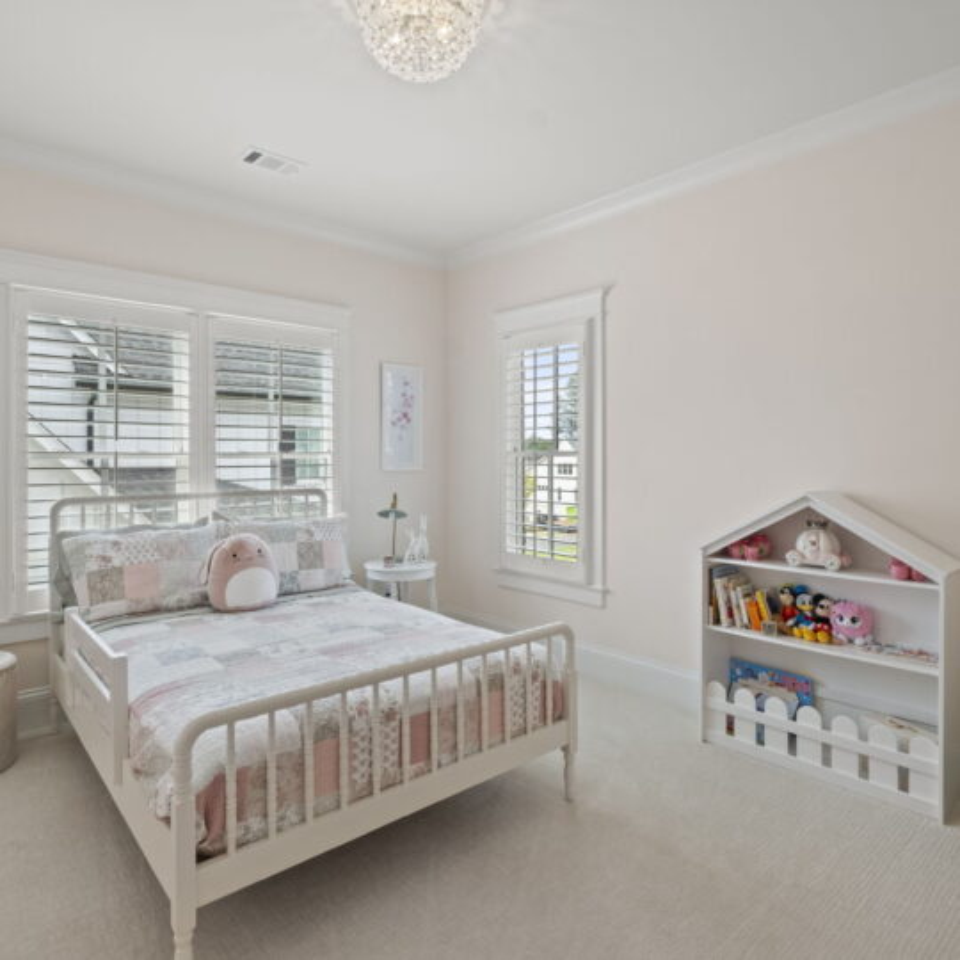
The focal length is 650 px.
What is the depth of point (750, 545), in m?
3.00
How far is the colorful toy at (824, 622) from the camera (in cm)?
277.7
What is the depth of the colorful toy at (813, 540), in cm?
271.5
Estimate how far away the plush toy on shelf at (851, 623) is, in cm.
267.8
